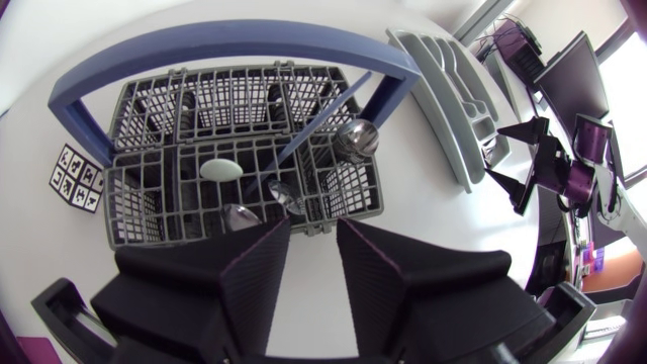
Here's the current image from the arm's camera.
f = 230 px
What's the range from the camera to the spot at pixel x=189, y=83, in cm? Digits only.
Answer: 17.6
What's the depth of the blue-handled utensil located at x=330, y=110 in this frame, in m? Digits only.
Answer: 0.135
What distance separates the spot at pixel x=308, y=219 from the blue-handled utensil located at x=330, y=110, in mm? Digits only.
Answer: 76
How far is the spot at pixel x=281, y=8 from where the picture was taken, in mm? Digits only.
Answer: 410
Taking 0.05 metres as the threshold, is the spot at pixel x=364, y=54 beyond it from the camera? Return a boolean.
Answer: True
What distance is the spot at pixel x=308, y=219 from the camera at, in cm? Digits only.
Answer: 15.8
